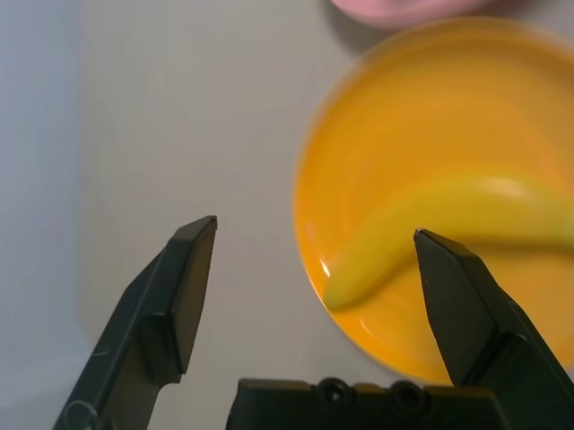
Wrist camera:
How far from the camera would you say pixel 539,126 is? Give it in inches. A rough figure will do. I'd say 6 inches.
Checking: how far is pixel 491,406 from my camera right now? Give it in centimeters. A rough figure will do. Around 6 centimeters.
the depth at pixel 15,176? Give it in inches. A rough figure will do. It's roughly 19 inches from the lens.
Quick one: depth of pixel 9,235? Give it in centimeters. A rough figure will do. Roughly 50 centimeters from the viewpoint.
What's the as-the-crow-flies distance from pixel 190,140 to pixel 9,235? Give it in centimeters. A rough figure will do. approx 33 centimeters
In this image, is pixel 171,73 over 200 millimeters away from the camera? Yes.
